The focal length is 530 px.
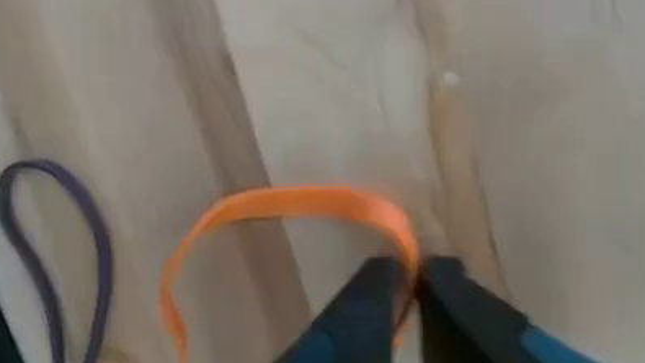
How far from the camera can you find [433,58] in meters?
0.096

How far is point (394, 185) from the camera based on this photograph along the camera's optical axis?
10.4 cm

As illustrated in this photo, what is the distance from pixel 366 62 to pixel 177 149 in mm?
47

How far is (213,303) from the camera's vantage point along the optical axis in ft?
0.416

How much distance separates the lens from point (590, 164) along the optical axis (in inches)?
3.55

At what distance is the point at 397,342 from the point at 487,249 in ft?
0.095

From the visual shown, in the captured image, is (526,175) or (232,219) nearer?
(526,175)

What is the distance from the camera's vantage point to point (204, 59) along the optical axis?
11.2cm

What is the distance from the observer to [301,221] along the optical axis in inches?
4.45

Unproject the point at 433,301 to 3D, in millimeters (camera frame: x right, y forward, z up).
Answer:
(18, 86, -20)

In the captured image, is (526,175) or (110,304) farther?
(110,304)

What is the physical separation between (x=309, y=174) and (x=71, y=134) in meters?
0.061

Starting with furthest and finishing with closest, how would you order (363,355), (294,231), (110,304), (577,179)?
(110,304) → (294,231) → (577,179) → (363,355)

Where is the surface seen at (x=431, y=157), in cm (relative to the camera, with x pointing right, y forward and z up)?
(2.1, 10.0, 0.4)

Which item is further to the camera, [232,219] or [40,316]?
[40,316]

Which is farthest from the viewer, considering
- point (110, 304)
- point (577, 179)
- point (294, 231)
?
point (110, 304)

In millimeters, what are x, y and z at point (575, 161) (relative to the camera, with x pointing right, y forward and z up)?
(45, 91, 4)

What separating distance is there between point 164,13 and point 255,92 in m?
0.026

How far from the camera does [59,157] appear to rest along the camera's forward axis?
0.435 feet

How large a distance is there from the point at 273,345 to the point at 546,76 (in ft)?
0.270

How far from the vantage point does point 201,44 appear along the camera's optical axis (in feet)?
0.366

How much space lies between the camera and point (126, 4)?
0.115 metres

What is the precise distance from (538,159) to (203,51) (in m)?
0.070
